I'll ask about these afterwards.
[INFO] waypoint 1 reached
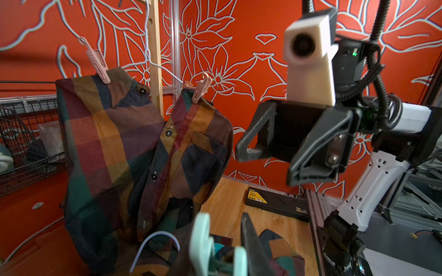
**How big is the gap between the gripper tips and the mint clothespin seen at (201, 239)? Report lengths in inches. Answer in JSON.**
{"result_in": 1.1}

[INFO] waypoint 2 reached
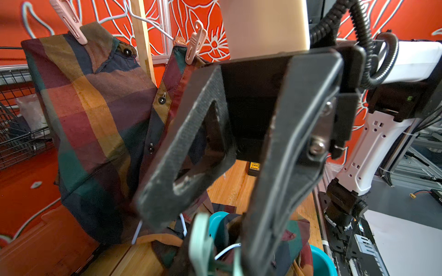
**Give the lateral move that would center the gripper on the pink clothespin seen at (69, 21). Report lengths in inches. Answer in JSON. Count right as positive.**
{"right_in": -9.5}

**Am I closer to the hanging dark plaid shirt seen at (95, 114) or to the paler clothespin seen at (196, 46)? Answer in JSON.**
{"result": "paler clothespin"}

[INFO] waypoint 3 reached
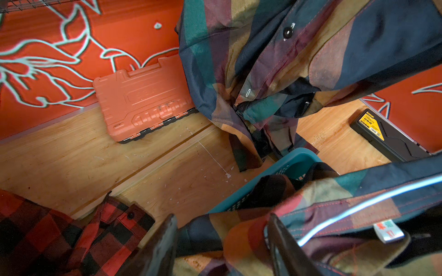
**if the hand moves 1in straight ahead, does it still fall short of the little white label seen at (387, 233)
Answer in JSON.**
{"result": false}

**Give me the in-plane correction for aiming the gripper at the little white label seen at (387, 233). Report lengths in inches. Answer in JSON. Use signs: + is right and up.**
{"right_in": 5.1, "up_in": -1.3}

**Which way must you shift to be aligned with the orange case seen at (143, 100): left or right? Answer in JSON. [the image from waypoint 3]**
{"result": "left"}

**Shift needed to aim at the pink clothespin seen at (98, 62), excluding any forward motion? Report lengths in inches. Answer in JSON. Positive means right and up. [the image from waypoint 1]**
{"right_in": -9.3, "up_in": 2.7}

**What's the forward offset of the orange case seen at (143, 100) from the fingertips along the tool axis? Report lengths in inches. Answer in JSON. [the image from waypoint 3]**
{"result_in": 13.0}

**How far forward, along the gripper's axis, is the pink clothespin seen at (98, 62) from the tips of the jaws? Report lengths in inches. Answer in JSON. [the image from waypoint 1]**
{"result_in": 10.0}

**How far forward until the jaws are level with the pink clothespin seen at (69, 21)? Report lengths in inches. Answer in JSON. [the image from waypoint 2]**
{"result_in": 9.0}

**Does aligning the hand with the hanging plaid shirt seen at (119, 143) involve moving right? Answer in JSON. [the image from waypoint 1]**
{"result": false}

